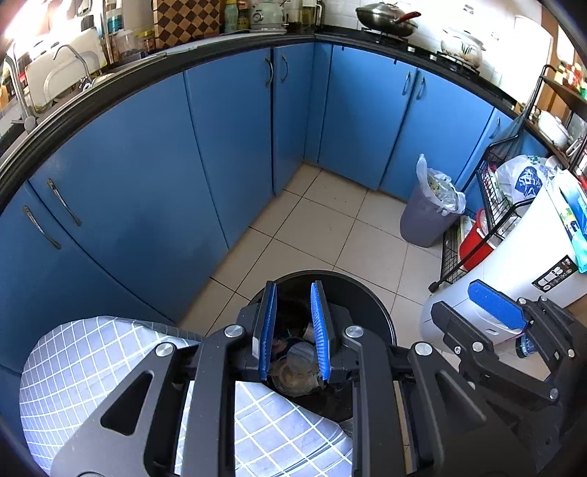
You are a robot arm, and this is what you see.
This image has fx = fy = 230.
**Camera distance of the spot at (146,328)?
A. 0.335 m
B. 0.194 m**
B

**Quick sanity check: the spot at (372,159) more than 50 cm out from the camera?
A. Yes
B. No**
A

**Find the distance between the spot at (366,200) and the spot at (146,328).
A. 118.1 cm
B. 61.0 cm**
A

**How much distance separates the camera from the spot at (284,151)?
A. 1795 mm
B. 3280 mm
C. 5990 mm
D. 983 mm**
D

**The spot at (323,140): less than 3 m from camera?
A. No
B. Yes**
B

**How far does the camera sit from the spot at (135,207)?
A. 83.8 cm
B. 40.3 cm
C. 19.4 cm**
B

